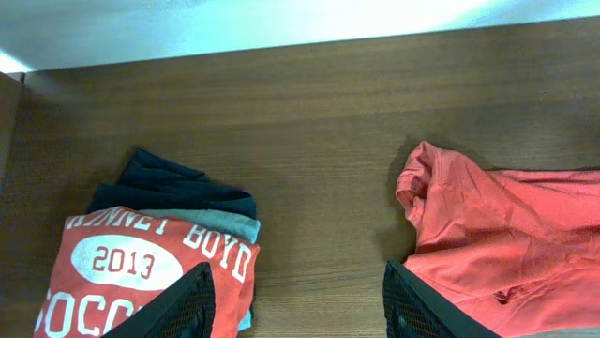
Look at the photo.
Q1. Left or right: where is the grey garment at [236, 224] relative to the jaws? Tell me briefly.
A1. Looks like left.

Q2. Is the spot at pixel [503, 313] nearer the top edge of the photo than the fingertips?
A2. No.

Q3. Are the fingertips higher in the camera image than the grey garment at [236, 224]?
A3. No.

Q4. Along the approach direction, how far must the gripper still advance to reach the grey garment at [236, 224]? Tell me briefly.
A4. Roughly 268 millimeters ahead of the tips.

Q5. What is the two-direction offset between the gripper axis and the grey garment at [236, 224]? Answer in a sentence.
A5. The gripper should go 87 millimeters left and 178 millimeters down.

